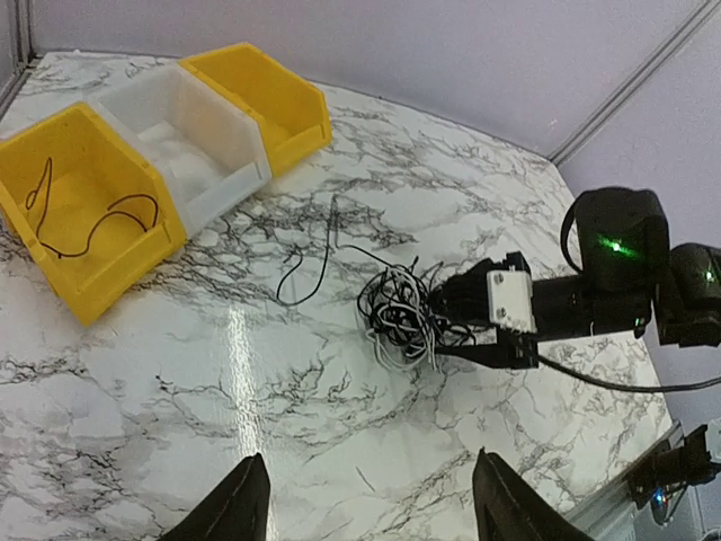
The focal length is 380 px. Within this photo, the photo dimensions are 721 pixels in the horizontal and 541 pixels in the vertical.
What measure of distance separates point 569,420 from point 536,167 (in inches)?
23.30

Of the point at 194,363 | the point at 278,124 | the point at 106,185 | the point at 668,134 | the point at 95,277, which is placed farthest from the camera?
the point at 668,134

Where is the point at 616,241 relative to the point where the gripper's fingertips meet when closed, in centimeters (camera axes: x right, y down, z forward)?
(16.9, -7.8, 12.8)

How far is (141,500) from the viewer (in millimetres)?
214

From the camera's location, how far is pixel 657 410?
22.10 inches

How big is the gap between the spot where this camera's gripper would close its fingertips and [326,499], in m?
0.226

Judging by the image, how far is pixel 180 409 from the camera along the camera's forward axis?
264 mm

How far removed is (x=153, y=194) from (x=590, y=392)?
606 mm

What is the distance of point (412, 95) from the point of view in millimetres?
681

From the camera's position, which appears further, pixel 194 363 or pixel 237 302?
pixel 237 302

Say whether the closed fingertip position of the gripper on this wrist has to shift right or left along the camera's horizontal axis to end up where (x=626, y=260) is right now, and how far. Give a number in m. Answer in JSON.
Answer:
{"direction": "right", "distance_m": 0.183}

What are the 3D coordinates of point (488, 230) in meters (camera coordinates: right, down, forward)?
(0.187, -0.074, 0.566)

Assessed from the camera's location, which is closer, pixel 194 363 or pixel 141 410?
pixel 141 410

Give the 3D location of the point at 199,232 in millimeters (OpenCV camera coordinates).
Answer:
(-166, -45, 350)

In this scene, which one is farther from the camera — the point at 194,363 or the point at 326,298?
the point at 326,298

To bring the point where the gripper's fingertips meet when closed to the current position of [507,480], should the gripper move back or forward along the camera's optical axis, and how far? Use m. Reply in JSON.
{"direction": "back", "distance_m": 0.019}

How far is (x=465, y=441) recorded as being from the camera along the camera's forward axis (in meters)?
0.361

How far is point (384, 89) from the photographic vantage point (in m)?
0.656

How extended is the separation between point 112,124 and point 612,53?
92.0 centimetres

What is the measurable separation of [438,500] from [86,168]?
1.588ft

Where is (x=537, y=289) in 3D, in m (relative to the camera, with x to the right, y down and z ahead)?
(0.145, 0.009, 0.303)

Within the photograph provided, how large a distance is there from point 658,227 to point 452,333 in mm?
207

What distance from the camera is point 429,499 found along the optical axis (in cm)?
31.1

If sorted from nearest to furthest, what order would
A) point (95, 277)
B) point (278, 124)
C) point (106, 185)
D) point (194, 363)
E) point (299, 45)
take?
point (95, 277) → point (194, 363) → point (106, 185) → point (278, 124) → point (299, 45)

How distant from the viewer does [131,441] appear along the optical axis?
0.233 metres

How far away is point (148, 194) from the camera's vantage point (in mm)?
281

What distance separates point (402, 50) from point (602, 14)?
428mm
